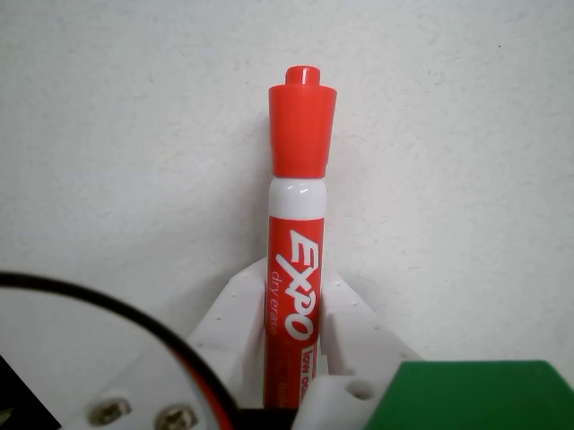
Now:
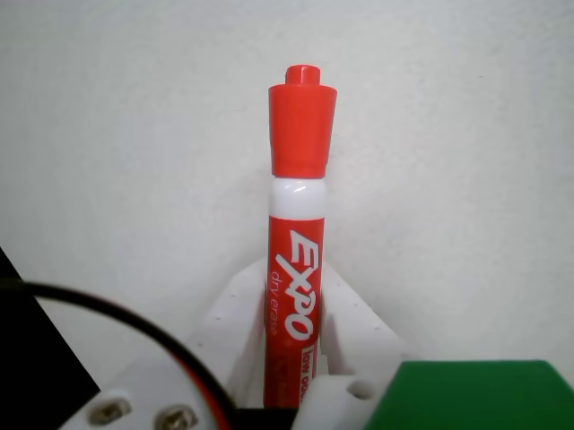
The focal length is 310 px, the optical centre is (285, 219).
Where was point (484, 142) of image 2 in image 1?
[489, 118]
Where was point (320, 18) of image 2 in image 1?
out of view
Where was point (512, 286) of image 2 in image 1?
[485, 279]
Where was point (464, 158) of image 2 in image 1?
[463, 133]
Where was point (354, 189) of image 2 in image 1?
[335, 156]
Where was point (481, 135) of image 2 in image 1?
[486, 109]
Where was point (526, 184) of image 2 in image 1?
[521, 172]
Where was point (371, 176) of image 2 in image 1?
[357, 143]
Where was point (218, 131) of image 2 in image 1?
[169, 57]
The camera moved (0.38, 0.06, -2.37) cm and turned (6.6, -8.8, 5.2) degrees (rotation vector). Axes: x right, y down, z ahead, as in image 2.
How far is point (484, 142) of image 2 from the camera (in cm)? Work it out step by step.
In image 1: (489, 118)
Lens distortion: small
Without the rotation = (489, 118) rotated by (-6.6, 8.8, -5.2) degrees = (546, 125)
Disparity in x = 546 - 484 = 62 px
Pixels from centre = 546 - 285 = 261 px
Depth = (focal length × move right - pixels from centre × move ahead) / disparity = (310 × 0.38 - 261 × (-2.37)) / 62 = (117.8 - (-618.57)) / 62 = 736.37 / 62 = 11.9 cm
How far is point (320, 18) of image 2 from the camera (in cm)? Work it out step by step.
In image 1: out of view, so can't triangulate
Depth ≈ 12.1 cm
